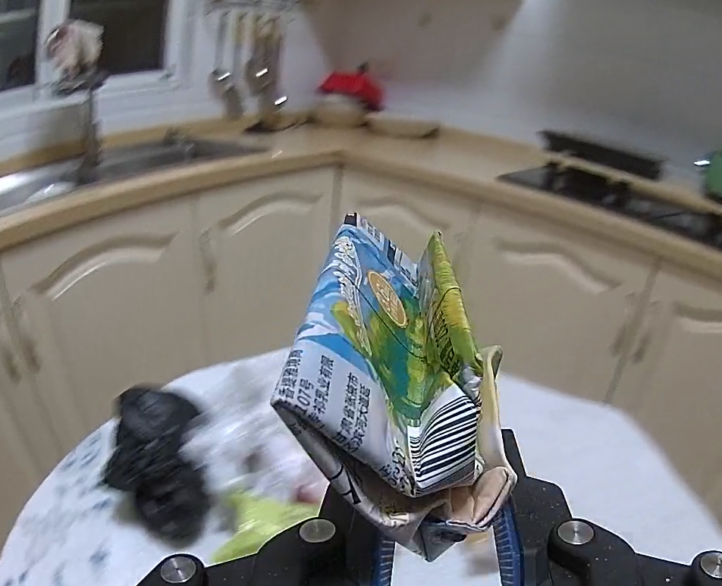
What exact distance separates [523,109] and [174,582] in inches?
62.40

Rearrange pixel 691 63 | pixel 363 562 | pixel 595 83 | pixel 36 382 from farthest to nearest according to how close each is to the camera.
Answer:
pixel 595 83 > pixel 691 63 > pixel 36 382 > pixel 363 562

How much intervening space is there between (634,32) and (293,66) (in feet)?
3.83

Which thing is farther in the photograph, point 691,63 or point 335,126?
point 335,126

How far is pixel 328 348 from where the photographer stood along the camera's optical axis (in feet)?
0.25

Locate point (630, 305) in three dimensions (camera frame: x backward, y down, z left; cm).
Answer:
(-85.0, 1.9, -52.5)

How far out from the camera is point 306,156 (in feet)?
3.68

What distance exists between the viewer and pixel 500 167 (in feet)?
3.68

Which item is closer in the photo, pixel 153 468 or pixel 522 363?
pixel 153 468

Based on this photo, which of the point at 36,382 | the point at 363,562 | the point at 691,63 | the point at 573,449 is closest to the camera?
the point at 363,562

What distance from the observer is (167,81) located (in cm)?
135.8

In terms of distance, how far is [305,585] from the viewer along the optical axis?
2.63 inches

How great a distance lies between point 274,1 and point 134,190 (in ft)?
3.51

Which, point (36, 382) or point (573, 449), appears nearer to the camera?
point (573, 449)

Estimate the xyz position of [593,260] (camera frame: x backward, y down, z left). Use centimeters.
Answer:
(-87.8, -6.9, -45.3)

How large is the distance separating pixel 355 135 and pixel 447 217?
0.55 metres

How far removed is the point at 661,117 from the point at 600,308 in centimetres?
69.9

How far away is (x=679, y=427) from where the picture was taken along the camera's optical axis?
0.84m

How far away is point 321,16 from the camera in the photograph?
65.18 inches

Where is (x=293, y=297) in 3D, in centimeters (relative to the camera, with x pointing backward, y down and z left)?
(-124.7, 1.1, 17.5)

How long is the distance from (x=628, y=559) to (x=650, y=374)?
3.195ft

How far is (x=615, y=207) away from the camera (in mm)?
865

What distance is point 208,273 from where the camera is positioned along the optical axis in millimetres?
1027
